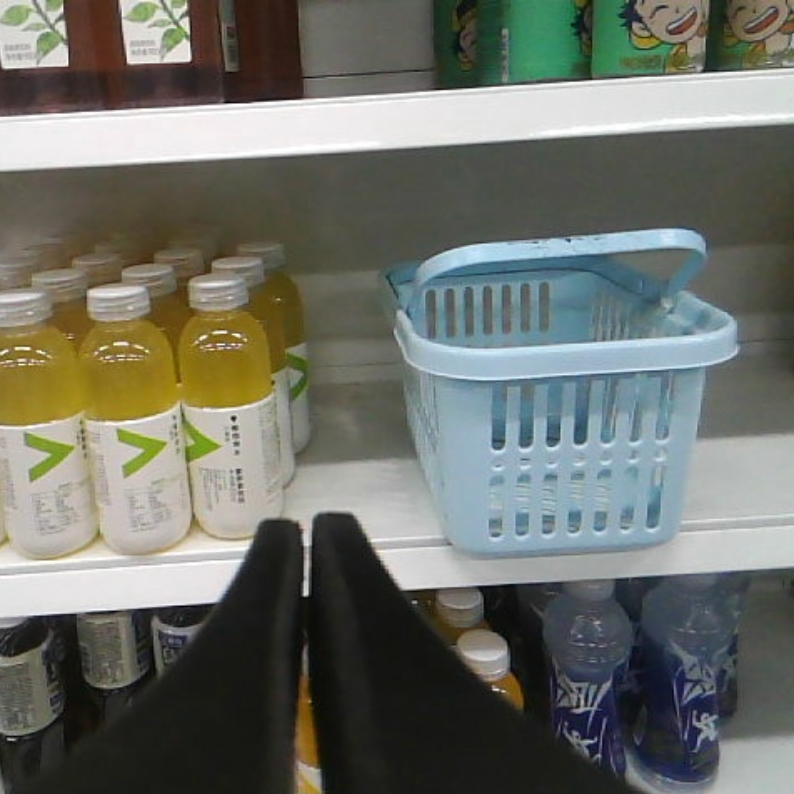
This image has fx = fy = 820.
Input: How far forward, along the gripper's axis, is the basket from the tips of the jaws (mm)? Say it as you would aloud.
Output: Three hundred forty-eight millimetres
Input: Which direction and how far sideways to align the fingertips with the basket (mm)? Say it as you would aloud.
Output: One hundred seventy-four millimetres to the right
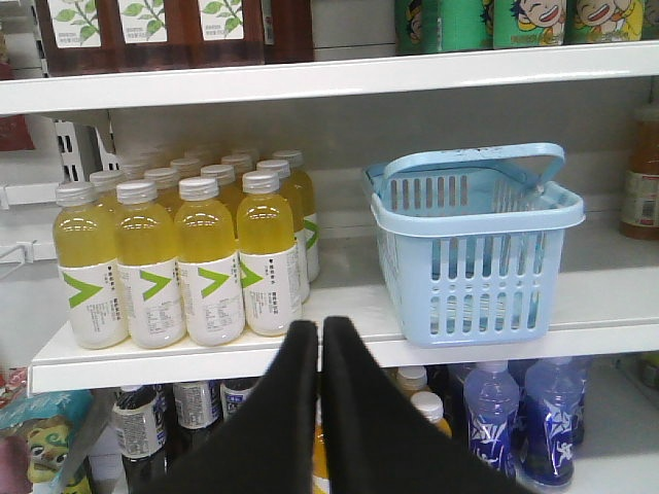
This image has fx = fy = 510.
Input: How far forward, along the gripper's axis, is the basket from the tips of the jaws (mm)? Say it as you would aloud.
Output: Three hundred forty-three millimetres
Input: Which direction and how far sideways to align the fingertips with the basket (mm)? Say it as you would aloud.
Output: One hundred sixty-six millimetres to the right
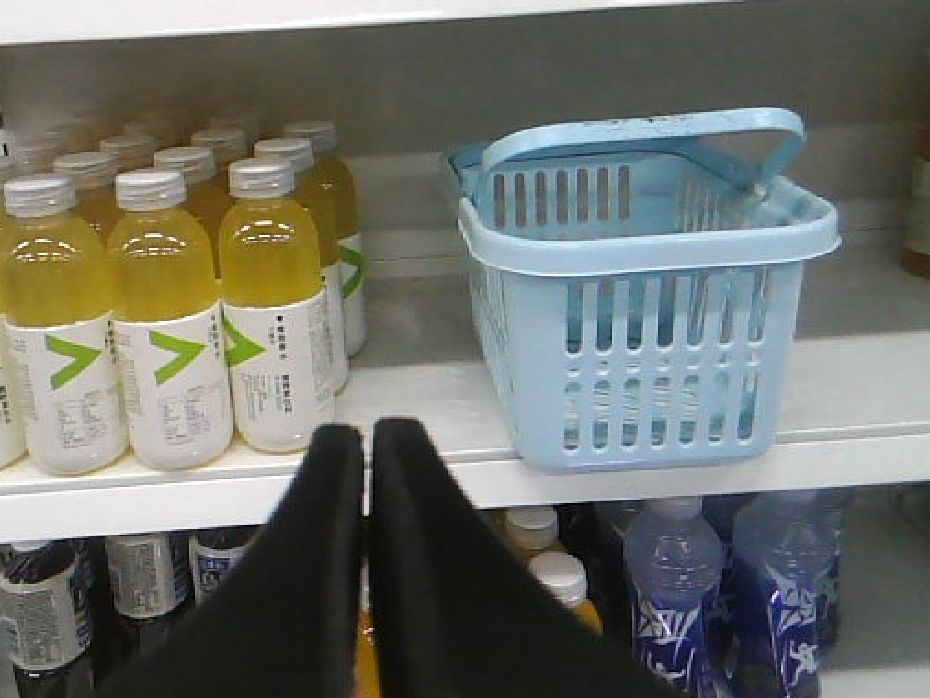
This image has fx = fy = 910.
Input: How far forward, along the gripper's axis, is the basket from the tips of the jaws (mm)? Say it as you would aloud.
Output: Three hundred forty-four millimetres
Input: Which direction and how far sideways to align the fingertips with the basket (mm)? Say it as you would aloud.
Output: One hundred sixty-one millimetres to the right
